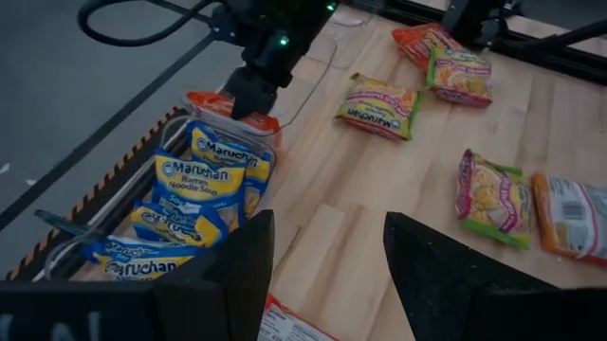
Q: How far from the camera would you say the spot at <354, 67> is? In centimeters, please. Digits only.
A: 66.0
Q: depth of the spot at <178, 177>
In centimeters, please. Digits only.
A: 40.4
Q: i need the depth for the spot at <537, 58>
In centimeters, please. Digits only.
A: 68.2
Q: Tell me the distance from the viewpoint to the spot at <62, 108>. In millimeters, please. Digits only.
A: 1648
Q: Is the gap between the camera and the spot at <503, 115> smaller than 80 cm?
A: Yes.
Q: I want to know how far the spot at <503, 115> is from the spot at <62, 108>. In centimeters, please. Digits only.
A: 202.0
